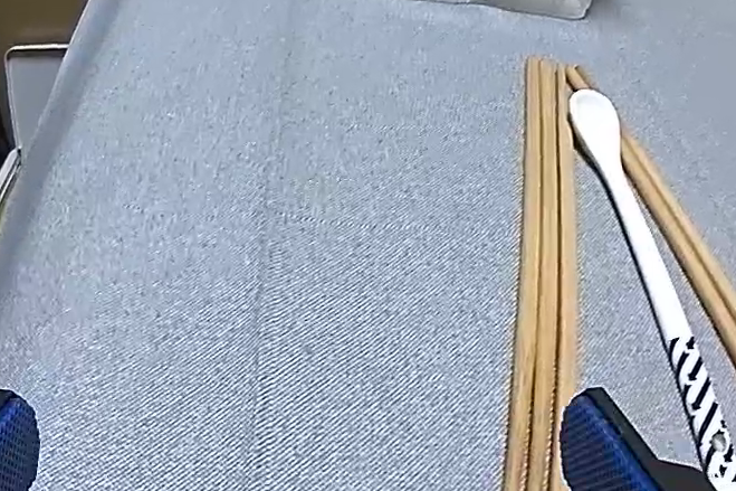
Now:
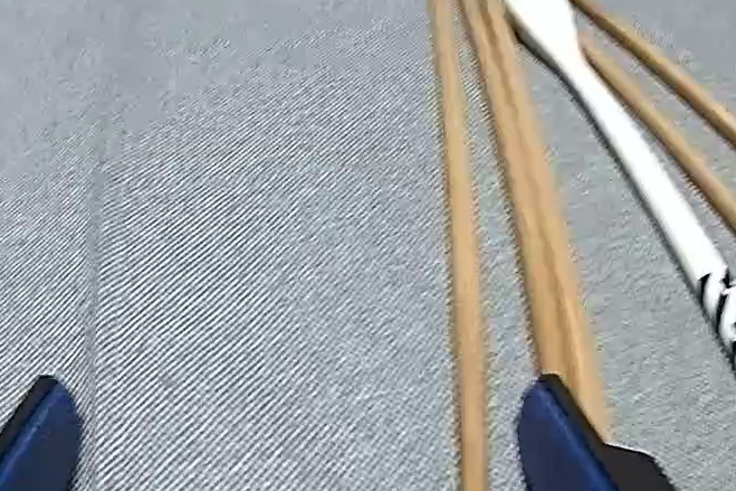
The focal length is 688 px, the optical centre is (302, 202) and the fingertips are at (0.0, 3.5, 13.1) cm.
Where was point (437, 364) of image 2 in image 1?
[482, 367]
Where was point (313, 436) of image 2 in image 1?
[397, 400]
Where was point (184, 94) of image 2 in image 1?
[325, 156]
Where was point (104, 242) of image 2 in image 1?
[267, 253]
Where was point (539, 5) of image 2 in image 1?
[595, 120]
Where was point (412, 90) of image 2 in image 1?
[491, 176]
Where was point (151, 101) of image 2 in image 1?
[300, 158]
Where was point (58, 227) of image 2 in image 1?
[232, 238]
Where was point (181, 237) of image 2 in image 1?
[321, 260]
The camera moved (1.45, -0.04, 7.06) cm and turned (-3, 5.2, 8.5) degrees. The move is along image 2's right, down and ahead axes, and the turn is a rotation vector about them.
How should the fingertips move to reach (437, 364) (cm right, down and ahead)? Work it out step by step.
In image 1: (482, 367)
Lens distortion: small
Without the rotation = (482, 367) rotated by (3, -5.2, -8.5) degrees = (434, 304)
Disparity in y = 304 - 364 = -60 px
Pixels from centre = 304 - 202 = 102 px
Depth = (focal length * move down - pixels from centre * move ahead) / disparity = (688 * (-0.04) - 102 * 7.06) / (-60) = (-27.52 - 720.12) / (-60) = -747.64 / (-60) = 12.5 cm
Right of the camera = (x - centre x) * depth / focal length = (437 - 302) * 12.5 / 688 = 2.5 cm
Down from the camera = (y - centre y) * depth / focal length = (364 - 202) * 12.5 / 688 = 2.9 cm
From the fingertips = (right, down, depth) - fingertips = (2.5, 2.9, 12.5) - (0.0, 3.5, 13.1) = (2.5, -0.6, -0.6) cm
If I closed now, would that point be between the fingertips? maybe
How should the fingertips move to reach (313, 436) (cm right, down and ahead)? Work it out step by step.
In image 1: (397, 400)
Lens distortion: small
Without the rotation = (397, 400) rotated by (3, -5.2, -8.5) degrees = (358, 349)
Disparity in y = 349 - 436 = -87 px
Pixels from centre = 349 - 202 = 147 px
Depth = (focal length * move down - pixels from centre * move ahead) / disparity = (688 * (-0.04) - 147 * 7.06) / (-87) = (-27.52 - 1037.82) / (-87) = -1065.34 / (-87) = 12.2 cm
Right of the camera ≈ 0.2 cm
Down from the camera ≈ 4.4 cm
From the fingertips = (right, down, depth) - fingertips = (0.2, 4.4, 12.2) - (0.0, 3.5, 13.1) = (0.2, 0.9, -0.9) cm
If I closed now, would that point be between the fingertips? yes
